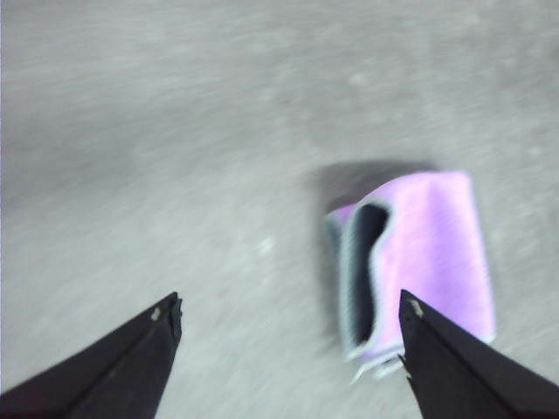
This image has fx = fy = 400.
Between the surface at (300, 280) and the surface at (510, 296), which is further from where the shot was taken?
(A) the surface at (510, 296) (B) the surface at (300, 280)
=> A
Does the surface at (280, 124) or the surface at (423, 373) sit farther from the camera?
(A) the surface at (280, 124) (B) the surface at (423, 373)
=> A
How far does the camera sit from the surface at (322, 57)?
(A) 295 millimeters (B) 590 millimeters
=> A
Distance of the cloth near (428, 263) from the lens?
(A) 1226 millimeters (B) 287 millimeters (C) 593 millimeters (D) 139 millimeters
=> B
